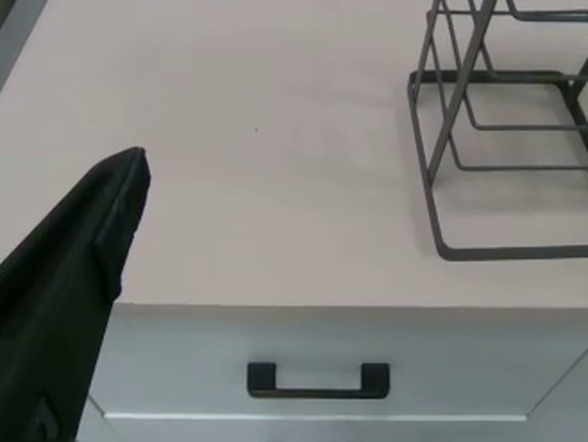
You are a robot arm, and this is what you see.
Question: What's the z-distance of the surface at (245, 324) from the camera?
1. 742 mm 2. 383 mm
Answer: 2

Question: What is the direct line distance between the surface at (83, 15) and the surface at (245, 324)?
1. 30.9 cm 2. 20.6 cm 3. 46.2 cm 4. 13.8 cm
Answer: 1

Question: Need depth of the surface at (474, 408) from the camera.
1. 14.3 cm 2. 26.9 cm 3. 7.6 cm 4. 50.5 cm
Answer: 4

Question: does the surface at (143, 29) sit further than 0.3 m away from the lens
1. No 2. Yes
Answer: 2

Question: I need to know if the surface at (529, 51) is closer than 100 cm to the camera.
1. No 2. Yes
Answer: 2

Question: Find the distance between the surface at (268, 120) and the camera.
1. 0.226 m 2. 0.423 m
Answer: 2

